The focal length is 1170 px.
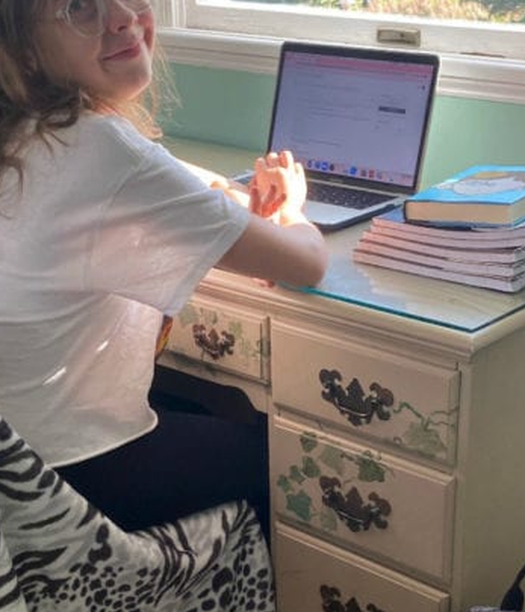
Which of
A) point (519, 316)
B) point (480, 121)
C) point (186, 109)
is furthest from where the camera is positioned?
point (186, 109)

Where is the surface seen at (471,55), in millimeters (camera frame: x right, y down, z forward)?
(343, -409, 1949)

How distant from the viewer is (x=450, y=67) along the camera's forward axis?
1909 mm

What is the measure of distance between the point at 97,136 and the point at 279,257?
0.83ft

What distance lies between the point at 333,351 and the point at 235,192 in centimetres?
34

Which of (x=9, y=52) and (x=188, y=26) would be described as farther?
(x=188, y=26)

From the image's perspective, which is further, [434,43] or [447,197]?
[434,43]

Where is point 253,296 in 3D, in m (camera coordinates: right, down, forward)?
(-0.01, -0.01, 1.52)

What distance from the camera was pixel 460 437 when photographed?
1.35 meters

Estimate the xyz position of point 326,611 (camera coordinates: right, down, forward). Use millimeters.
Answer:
(87, 420, 1573)

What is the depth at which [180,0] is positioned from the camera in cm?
236

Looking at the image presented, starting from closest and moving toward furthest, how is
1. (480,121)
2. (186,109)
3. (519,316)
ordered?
(519,316), (480,121), (186,109)

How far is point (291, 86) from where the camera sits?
77.1 inches

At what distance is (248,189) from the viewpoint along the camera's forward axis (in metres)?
1.68

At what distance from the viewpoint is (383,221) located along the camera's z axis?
1567 mm

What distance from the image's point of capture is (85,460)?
151 centimetres

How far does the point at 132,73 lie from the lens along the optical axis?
1.55 meters

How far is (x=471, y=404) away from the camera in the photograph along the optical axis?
1338mm

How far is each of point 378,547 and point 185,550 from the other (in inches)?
10.0

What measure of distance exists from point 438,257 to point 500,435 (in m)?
0.24

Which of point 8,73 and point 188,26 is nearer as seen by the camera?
point 8,73

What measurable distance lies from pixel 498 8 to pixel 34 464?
3.67 feet

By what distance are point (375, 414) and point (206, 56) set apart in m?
1.06
